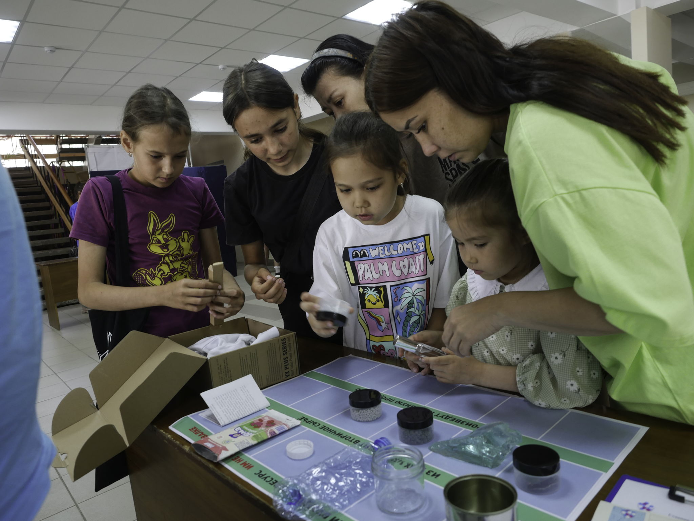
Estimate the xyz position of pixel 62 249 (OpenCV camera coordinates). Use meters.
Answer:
(-5.09, -0.19, 8.56)

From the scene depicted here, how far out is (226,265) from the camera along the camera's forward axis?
8469 millimetres

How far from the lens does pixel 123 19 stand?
16.4 ft

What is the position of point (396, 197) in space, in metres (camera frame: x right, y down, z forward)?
(0.16, -0.21, 1.58)

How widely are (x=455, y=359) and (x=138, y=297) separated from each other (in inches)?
39.6

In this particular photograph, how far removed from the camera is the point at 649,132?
2.35ft

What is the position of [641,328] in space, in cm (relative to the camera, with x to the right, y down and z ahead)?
(43, 10, 70)

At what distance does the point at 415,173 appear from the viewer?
1.78 metres

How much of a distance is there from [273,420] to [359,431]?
205mm

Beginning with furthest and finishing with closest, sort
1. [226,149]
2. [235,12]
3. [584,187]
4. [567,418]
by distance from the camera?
[226,149] > [235,12] > [567,418] > [584,187]

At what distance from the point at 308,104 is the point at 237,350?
3.99 feet

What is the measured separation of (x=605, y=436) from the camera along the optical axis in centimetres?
90

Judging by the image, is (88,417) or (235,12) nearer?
(88,417)

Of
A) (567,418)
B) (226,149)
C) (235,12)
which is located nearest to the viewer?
(567,418)

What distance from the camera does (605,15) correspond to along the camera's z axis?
5301mm

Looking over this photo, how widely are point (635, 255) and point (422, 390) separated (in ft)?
2.14

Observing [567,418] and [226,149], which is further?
[226,149]

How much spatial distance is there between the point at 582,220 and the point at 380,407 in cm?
61

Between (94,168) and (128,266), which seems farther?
(94,168)

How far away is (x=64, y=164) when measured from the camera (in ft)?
37.0

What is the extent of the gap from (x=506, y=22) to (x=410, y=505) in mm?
6640

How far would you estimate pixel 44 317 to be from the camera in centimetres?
719

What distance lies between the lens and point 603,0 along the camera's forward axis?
5164 mm
